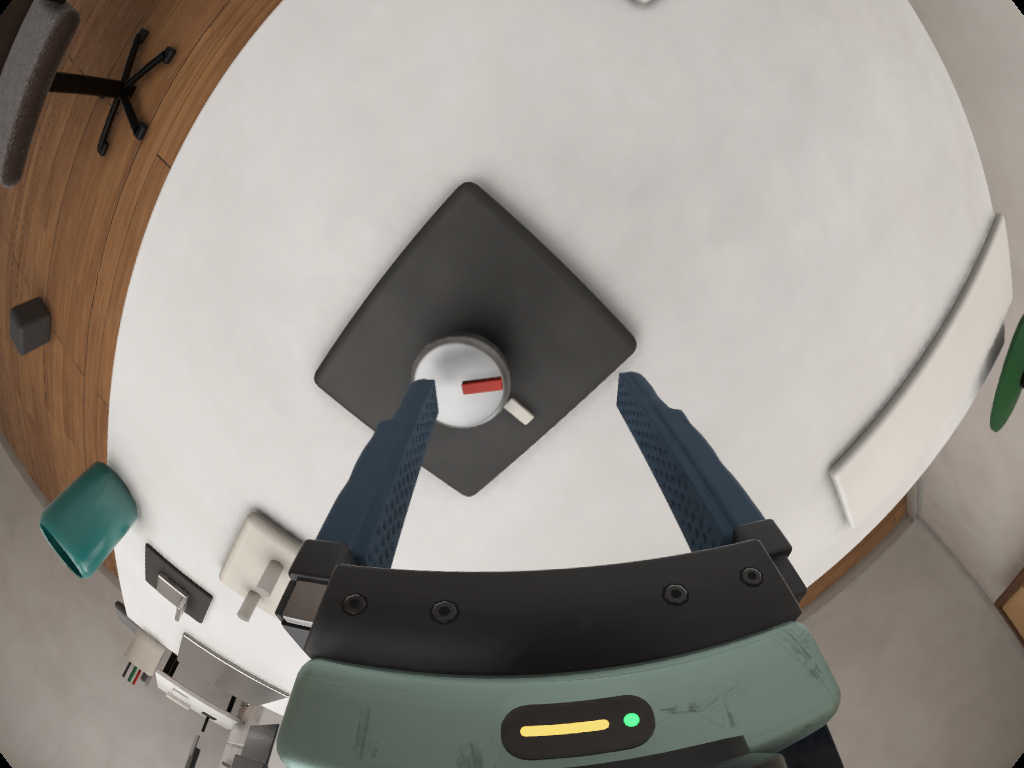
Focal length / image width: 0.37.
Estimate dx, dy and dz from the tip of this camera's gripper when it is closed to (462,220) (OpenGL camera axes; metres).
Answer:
(-0.033, 0.089, -0.017)

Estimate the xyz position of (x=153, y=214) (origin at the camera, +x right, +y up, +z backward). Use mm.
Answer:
(-276, 130, -178)

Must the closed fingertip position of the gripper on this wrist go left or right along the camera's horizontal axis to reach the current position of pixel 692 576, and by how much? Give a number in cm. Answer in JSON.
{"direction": "right", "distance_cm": 2.4}

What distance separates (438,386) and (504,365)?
35 mm

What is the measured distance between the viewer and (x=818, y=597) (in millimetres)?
1729

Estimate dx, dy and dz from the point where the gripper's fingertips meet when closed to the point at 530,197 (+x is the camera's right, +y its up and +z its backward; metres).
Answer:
(0.003, 0.107, -0.026)

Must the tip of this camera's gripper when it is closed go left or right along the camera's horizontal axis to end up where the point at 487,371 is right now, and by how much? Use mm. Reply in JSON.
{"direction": "left", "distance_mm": 19}

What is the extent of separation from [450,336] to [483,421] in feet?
0.158

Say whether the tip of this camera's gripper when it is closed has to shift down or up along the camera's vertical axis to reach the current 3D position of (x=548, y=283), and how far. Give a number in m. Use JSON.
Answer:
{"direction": "up", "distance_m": 0.058}

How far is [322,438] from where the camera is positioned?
0.840 ft

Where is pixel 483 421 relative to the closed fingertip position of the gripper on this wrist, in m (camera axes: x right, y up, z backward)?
(-0.022, -0.016, -0.030)

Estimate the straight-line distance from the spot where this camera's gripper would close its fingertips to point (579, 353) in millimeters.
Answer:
62

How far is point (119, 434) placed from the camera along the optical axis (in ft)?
0.849

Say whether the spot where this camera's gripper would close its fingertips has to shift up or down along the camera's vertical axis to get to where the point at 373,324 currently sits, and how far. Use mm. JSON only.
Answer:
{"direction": "up", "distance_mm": 38}

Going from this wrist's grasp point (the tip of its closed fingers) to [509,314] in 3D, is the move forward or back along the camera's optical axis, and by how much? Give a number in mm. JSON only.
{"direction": "forward", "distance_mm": 38}

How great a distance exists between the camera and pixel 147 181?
726 millimetres

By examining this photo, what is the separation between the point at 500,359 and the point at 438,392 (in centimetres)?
3.6

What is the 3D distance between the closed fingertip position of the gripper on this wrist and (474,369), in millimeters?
33

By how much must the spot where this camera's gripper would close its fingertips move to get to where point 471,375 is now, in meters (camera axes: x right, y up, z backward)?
(-0.027, 0.008, -0.019)

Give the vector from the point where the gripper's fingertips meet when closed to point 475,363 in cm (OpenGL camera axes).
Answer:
(-2.5, 1.4, -1.7)
